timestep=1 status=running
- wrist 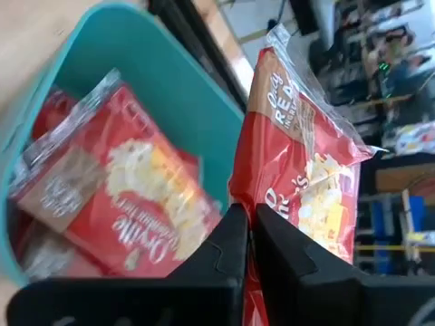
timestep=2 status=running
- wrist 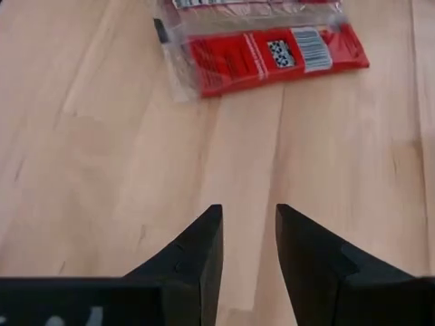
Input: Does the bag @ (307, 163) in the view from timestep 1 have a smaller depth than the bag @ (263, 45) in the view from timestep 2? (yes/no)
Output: Yes
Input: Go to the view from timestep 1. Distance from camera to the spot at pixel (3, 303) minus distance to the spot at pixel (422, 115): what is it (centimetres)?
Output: -385.1
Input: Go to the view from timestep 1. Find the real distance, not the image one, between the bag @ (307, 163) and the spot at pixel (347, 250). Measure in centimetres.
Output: 4.9
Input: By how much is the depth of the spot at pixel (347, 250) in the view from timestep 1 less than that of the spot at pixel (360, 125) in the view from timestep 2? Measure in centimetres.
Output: 9.6
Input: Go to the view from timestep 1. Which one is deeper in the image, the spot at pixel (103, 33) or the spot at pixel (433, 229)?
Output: spot at pixel (433, 229)
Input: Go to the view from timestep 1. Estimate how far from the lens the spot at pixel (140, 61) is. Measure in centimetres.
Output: 23.8
